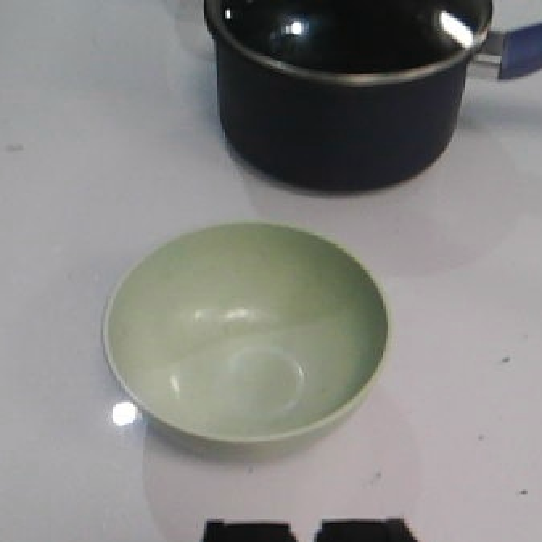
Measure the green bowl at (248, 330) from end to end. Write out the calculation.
Real size ≈ 13.5 cm
Endpoints: (105, 336), (386, 336)
Size in the image = 386 − 105 = 281 px
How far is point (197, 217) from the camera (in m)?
0.496
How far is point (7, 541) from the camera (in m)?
0.365
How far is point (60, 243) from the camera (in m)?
0.478
